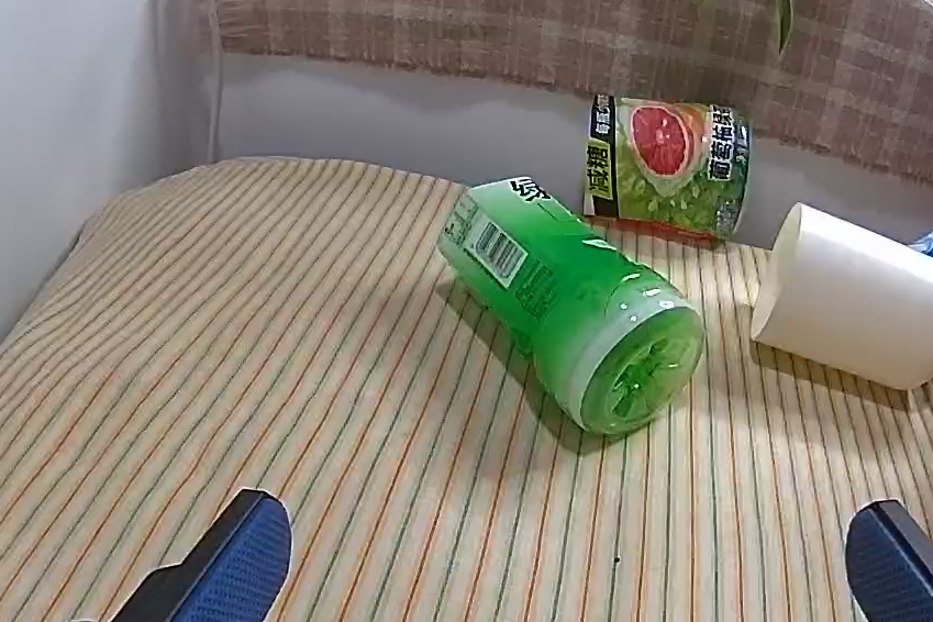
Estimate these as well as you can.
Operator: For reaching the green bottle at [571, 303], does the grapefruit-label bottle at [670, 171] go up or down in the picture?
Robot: down
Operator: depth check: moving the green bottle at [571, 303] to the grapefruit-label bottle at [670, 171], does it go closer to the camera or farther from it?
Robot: farther
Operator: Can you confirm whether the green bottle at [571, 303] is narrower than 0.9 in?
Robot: No.
